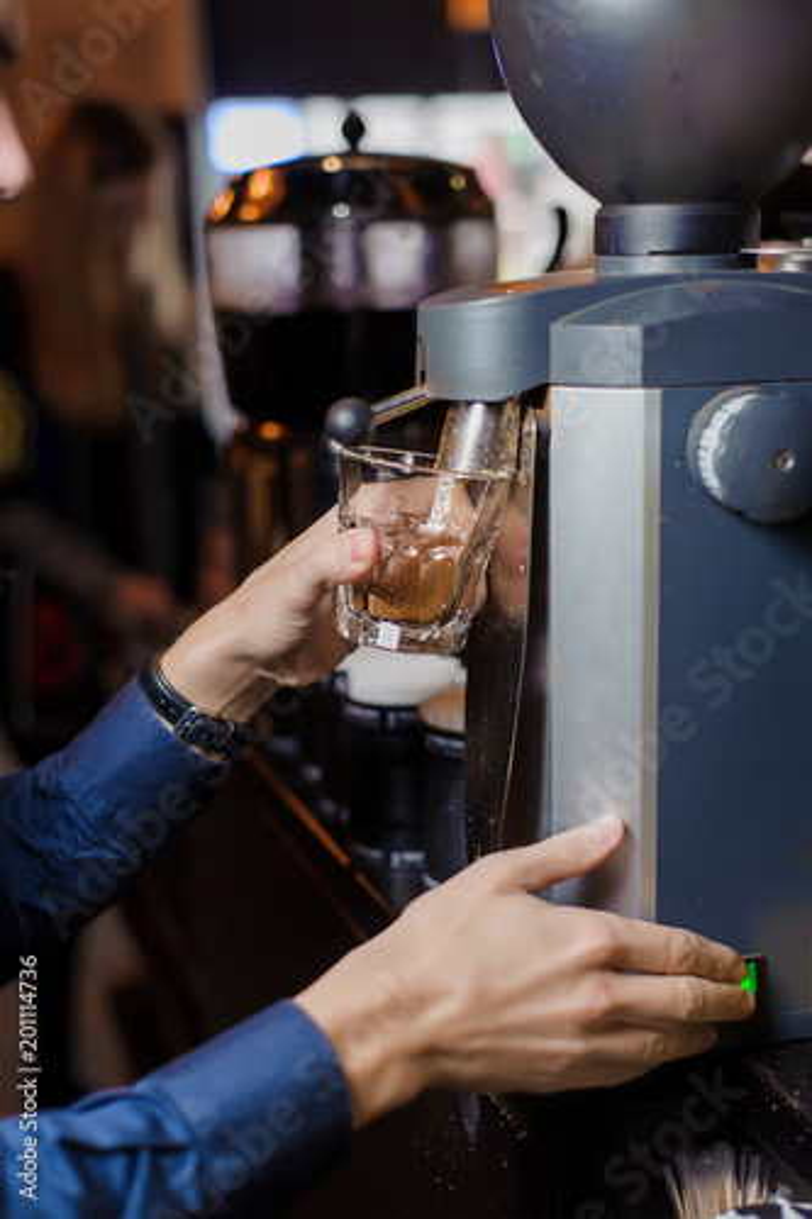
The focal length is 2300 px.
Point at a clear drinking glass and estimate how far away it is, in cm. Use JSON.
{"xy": [418, 547], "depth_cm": 103.4}
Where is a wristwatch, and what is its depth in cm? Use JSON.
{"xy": [198, 720], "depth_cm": 122.3}
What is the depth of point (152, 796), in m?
1.230
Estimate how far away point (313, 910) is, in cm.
133.5
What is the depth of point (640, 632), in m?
0.945
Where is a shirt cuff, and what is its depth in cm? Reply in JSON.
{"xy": [262, 1103], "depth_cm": 91.9}
